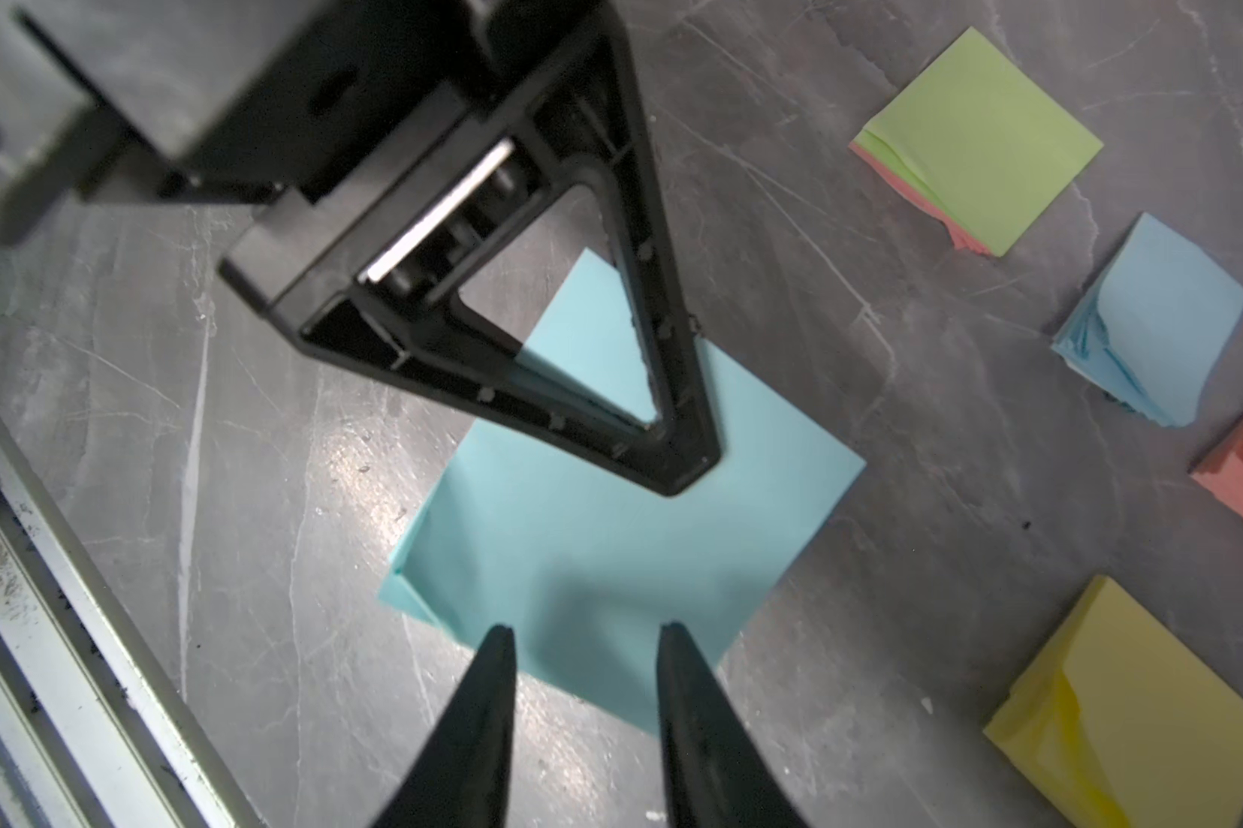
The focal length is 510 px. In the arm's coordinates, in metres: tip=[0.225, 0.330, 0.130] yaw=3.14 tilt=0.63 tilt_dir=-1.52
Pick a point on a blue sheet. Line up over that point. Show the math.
Blue sheet: at (545, 548)
Where the gripper would land: (577, 625)
Error right in the picture ≈ -0.007 m
Error up in the picture ≈ 0.016 m
Picture right, in the arm's axes = (cos(yaw), sin(yaw)) = (cos(3.14), sin(3.14)) = (-1.000, 0.002)
Picture up, in the arm's axes = (-sin(yaw), cos(yaw)) = (-0.002, -1.000)
Move = error right × picture right + error up × picture up = -0.007 × (-1.000, 0.002) + 0.016 × (-0.002, -1.000) = (0.007, -0.016) m
Goal = tip + move = (0.225, 0.330) + (0.007, -0.016) = (0.232, 0.314) m
Length of the move = √(0.007² + (-0.016)²) = 0.017 m
Already lined up (within 0.02 m)? 0.017 < 0.02, so yes
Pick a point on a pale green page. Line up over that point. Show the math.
Pale green page: at (986, 141)
Where the gripper would land: (577, 625)
Error right in the picture ≈ 0.173 m
Error up in the picture ≈ 0.161 m
Picture right, in the arm's axes = (cos(yaw), sin(yaw)) = (cos(3.14), sin(3.14)) = (-1.000, 0.002)
Picture up, in the arm's axes = (-sin(yaw), cos(yaw)) = (-0.002, -1.000)
Move = error right × picture right + error up × picture up = 0.173 × (-1.000, 0.002) + 0.161 × (-0.002, -1.000) = (-0.173, -0.161) m
Goal = tip + move = (0.225, 0.330) + (-0.173, -0.161) = (0.052, 0.169) m
Length of the move = √((-0.173)² + (-0.161)²) = 0.236 m
Already lined up (within 0.02 m)? 0.236 ≥ 0.02, so no
